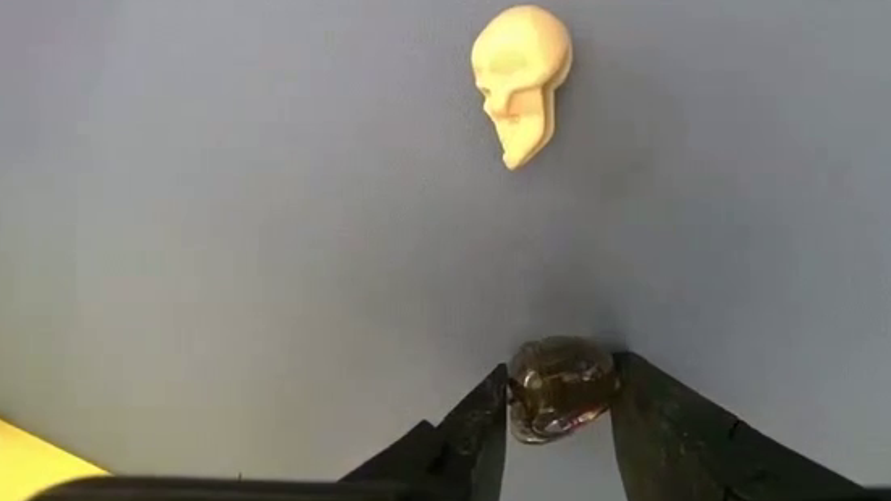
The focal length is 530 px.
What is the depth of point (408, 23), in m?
0.09
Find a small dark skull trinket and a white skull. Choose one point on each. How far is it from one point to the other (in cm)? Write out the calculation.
Small dark skull trinket: at (560, 385), depth ≈ 9.3 cm
White skull: at (524, 81), depth ≈ 7.8 cm
Offset in the image plane ≈ 4.8 cm
Depth offset = 9.3 − 7.8 = 1.5 cm
Straight-line distance = √(offset in the image plane² + depth offset²) = √(4.8² + 1.5²) = 5.0 cm
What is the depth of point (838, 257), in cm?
9.1
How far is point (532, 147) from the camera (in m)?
0.08
